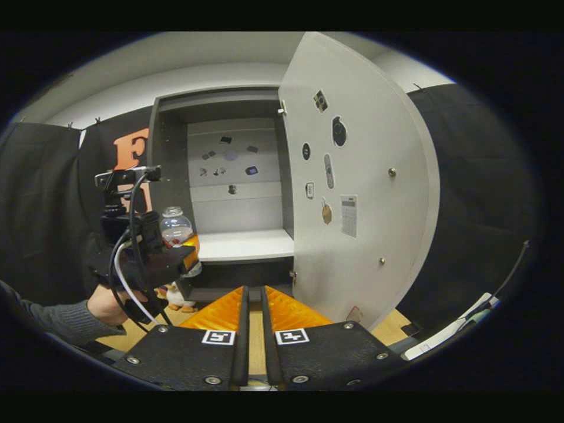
How much further from the camera does pixel <210, 316> appear to be than pixel <217, 341>? Roughly is fine. Tell me briefly.
3cm behind.
How much more depth does pixel <252, 204> have than pixel <285, 346>? Roughly is fine. Tell me briefly.
About 79cm.
distance camera pixel <124, 124>
Roughly is fine. Tell me briefly.
About 59cm from the camera.
I need to know which is nearer the camera, pixel <234, 311> or pixel <134, 157>. Tell me briefly.
Pixel <234, 311> is closer.
